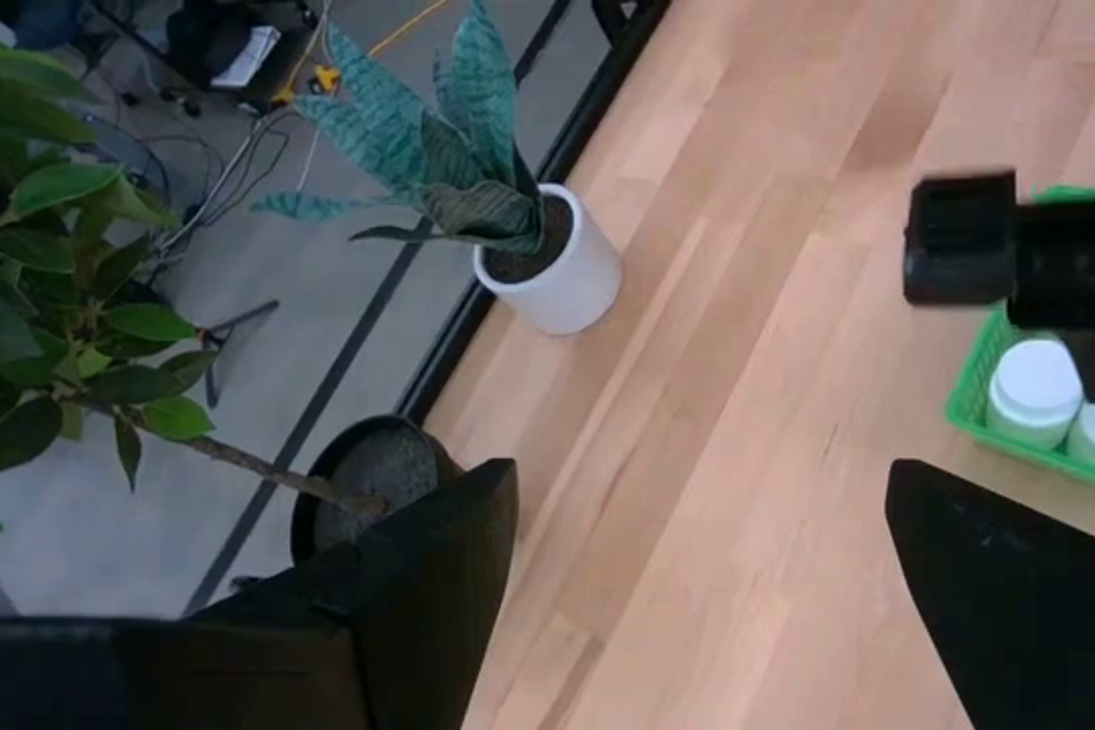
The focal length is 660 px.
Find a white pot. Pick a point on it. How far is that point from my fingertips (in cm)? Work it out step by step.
Where the fingertips would meet: at (681, 485), depth ~ 11.0 cm
White pot: at (562, 301), depth ~ 49.0 cm
Forward = object depth - fingertip depth = 49.0 - 11.0 = 38.0 cm
Right of the fingertips ~ -5.3 cm
Down from the fingertips ~ -7.1 cm
Total distance = sqrt(forward**2 + right**2 + down**2) = sqrt(38.0**2 + (-5.3)**2 + (-7.1)**2) = 39.0 cm
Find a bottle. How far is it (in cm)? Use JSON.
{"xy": [1035, 388], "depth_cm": 30.3}
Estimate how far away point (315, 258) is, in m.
2.447
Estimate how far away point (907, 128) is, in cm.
47.8
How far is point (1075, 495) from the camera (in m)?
0.338
